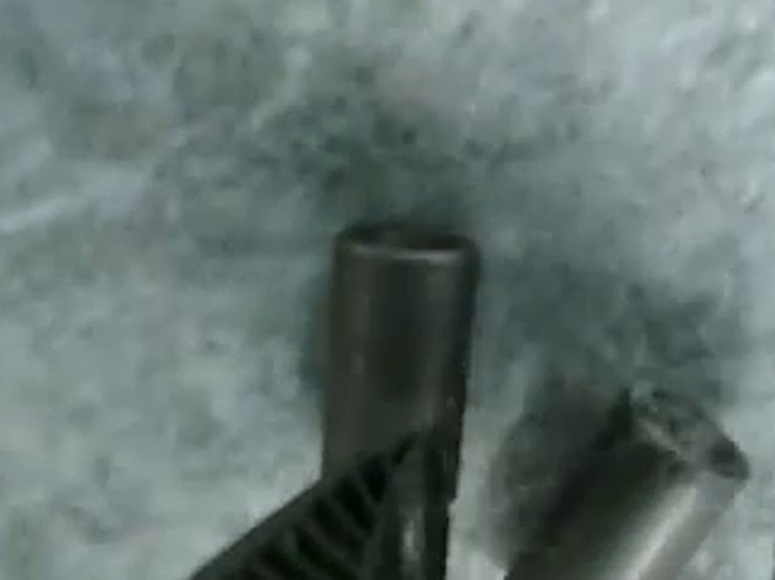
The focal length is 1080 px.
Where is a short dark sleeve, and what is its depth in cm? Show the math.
Position in the image: (620, 535)
Endpoints: (558, 496), (676, 578)
Size in the image = sqrt((676 - 558)^2 + (578 - 496)^2) = 144 px
Real size ≈ 1.7 cm
Distance from the camera = focal length * real size / size in the image = 1080 * 1.7 / 144 = 12.8 cm
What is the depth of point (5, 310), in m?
0.150
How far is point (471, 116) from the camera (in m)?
0.135
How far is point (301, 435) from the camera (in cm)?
14.6
